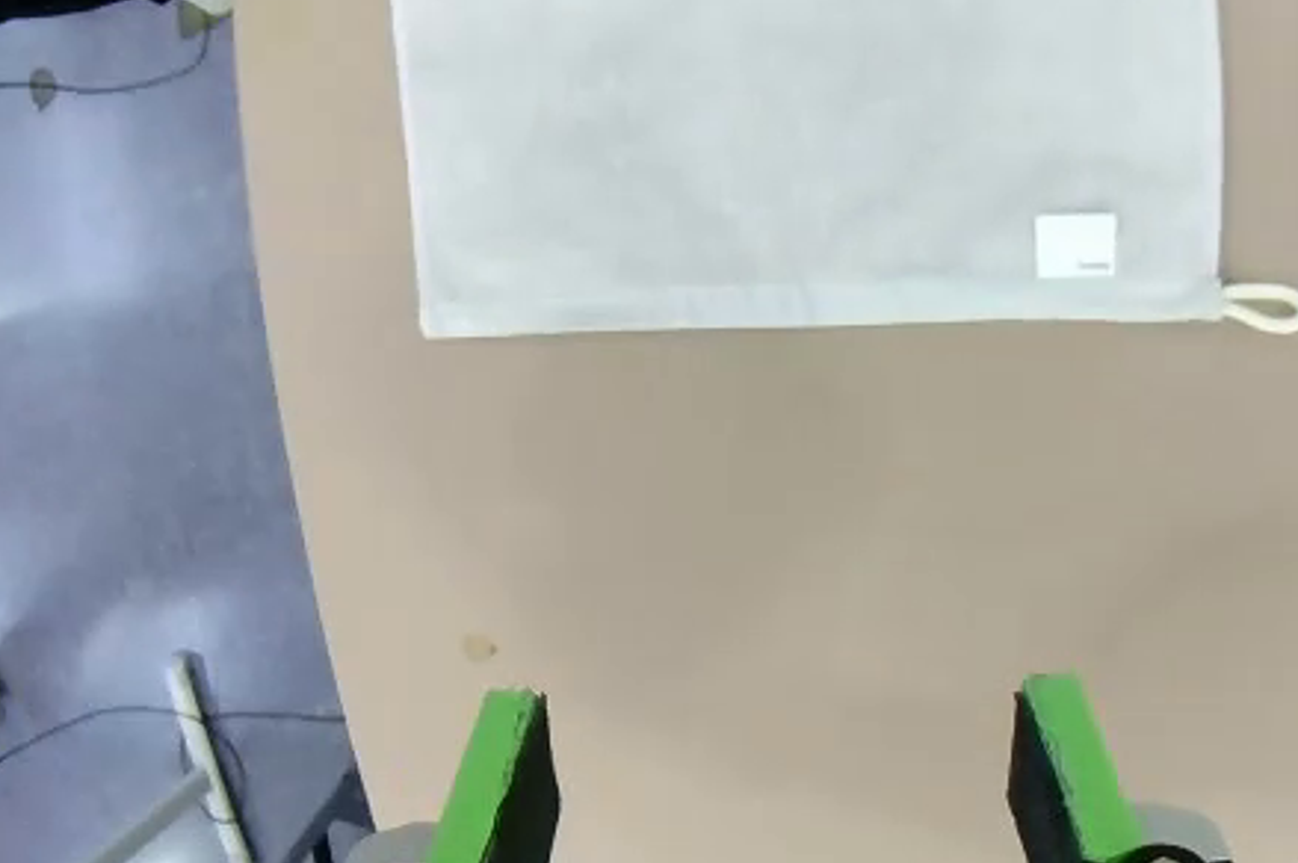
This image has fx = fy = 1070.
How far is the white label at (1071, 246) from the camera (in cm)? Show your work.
True size ≈ 3.2 cm
Endpoints: (1036, 246), (1116, 246)
Apparent size = 1116 - 1036 = 80 px
Distance = focal length · true size / apparent size = 1070 · 3.2 / 80 = 42.8 cm
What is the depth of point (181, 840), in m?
2.007
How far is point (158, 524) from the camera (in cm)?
175.7
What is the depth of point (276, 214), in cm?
49.5
